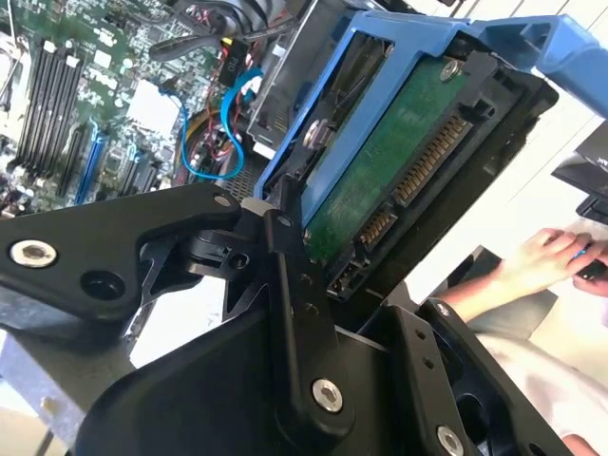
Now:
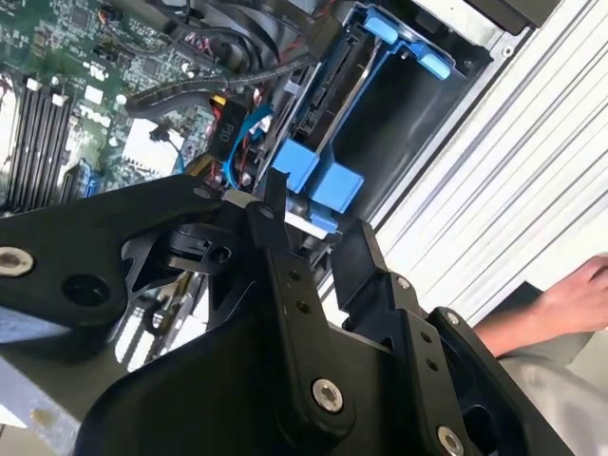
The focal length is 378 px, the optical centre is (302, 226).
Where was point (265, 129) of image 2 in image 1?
[255, 91]
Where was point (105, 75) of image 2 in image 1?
[114, 41]
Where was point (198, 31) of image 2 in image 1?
[197, 4]
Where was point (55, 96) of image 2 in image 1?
[69, 57]
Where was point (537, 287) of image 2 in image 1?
[494, 253]
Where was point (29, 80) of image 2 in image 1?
[46, 42]
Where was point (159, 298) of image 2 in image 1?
hidden
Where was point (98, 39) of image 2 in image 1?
[108, 8]
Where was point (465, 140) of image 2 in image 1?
hidden
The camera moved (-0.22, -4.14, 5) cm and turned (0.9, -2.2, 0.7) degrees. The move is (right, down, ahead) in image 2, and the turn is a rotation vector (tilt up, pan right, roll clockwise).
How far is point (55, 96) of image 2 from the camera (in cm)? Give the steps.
Same point in image 1: (69, 57)
Lens distortion: small
Without the rotation = (69, 57) rotated by (-0.9, 2.2, -0.7) degrees = (88, 70)
Parallax in x = 88 - 55 = 33 px
Pixels from centre = 88 - 302 = -214 px
Depth = (focal length * move right - pixels from centre * move ahead) / parallax = (378 * (-0.22) - (-214) * 5) / 33 = (-83.16 - (-1070)) / 33 = 986.84 / 33 = 29.9 cm
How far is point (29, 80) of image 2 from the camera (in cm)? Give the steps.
Same point in image 1: (46, 42)
Lens distortion: small
Without the rotation = (46, 42) rotated by (-0.9, 2.2, -0.7) degrees = (66, 57)
Parallax in x = 66 - 29 = 37 px
Pixels from centre = 66 - 302 = -236 px
Depth = (focal length * move right - pixels from centre * move ahead) / parallax = (378 * (-0.22) - (-236) * 5) / 37 = (-83.16 - (-1180)) / 37 = 1096.84 / 37 = 29.6 cm
